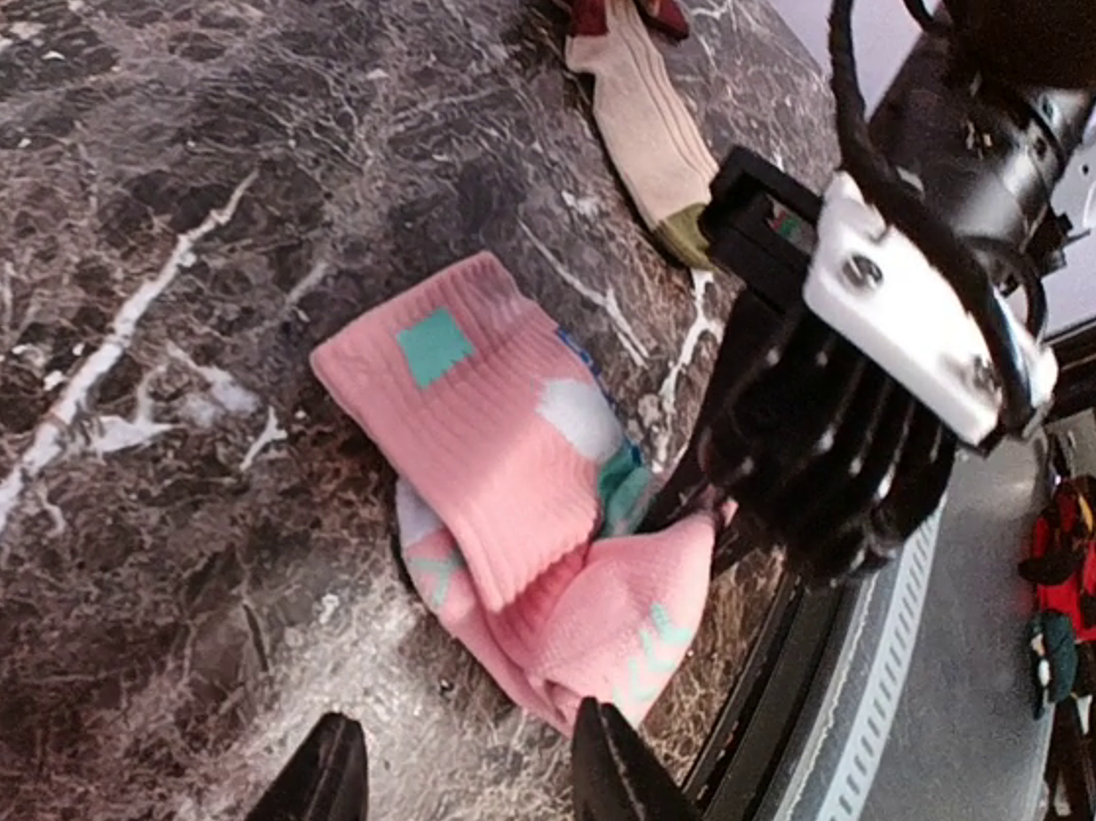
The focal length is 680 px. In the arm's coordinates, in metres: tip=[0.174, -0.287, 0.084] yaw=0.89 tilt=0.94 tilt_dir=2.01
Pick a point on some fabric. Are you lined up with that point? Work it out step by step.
Fabric: pixel (525, 486)
Where the gripper would land if it went straight down: (309, 697)
Error right in the image ≈ 0.045 m
Error up in the image ≈ 0.054 m
Image right, in the arm's axes = (cos(yaw), sin(yaw)) = (cos(0.89), sin(0.89)) = (0.629, 0.777)
Image up, in the arm's axes = (-sin(yaw), cos(yaw)) = (-0.777, 0.629)
Move = error right · image right + error up · image up = 0.045 · (0.629, 0.777) + 0.054 · (-0.777, 0.629) = (-0.014, 0.069) m
New position = tip + move = (0.174, -0.287) + (-0.014, 0.069) = (0.160, -0.218) m
Distance to move = √((-0.014)² + 0.069²) = 0.070 m
Lined up (within 0.02 m)? 0.070 ≥ 0.02, so no
